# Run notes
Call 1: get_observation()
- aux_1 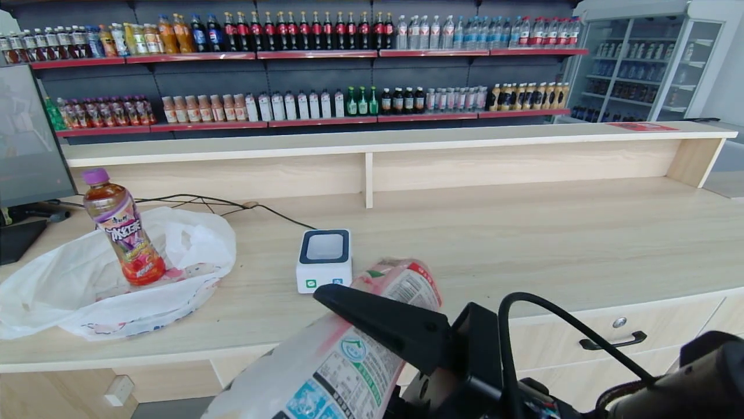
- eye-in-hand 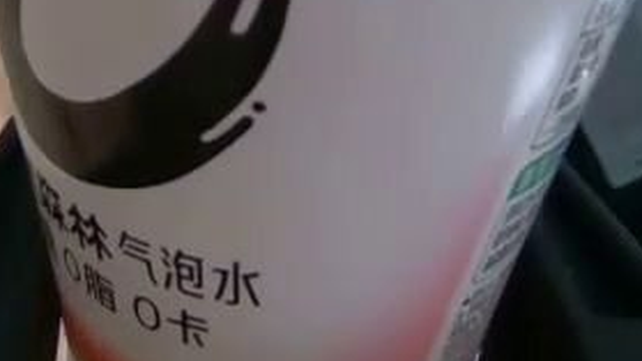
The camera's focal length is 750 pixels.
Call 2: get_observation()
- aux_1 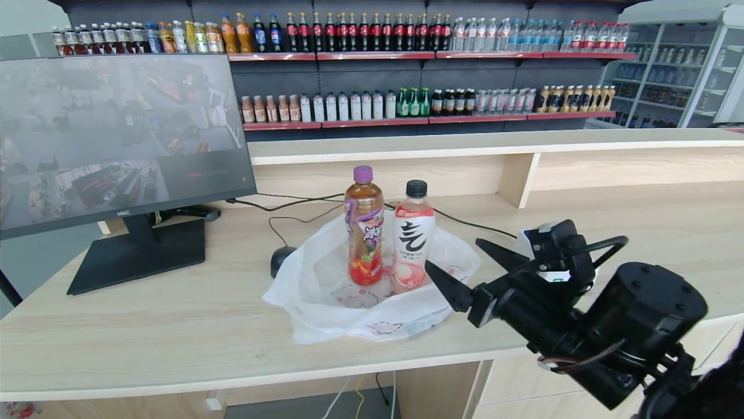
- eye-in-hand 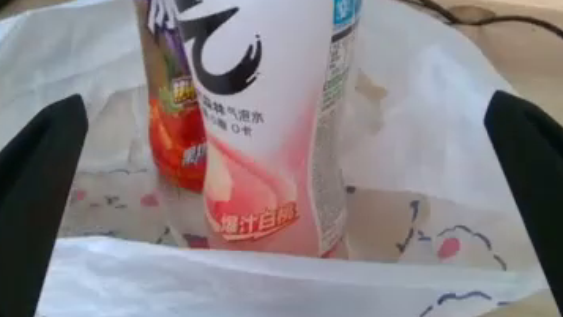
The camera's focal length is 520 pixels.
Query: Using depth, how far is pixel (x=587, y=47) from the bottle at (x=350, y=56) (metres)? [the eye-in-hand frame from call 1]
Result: 0.022m
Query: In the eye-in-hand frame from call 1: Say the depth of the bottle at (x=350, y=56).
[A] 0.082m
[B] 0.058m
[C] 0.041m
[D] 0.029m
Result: B
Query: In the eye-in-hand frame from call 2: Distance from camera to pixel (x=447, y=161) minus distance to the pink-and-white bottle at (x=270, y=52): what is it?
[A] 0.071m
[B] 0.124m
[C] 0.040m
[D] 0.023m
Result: A
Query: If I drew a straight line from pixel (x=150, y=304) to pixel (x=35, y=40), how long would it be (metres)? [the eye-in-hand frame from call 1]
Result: 0.029m
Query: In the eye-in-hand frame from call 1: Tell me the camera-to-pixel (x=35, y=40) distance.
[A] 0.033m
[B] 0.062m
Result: B
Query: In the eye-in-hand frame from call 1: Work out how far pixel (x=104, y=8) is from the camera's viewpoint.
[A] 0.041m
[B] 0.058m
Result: B
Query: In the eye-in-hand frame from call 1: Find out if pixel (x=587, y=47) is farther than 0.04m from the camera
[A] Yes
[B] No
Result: A
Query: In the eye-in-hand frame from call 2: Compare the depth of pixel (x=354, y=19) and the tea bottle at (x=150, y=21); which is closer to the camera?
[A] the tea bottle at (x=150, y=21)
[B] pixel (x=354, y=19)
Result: B
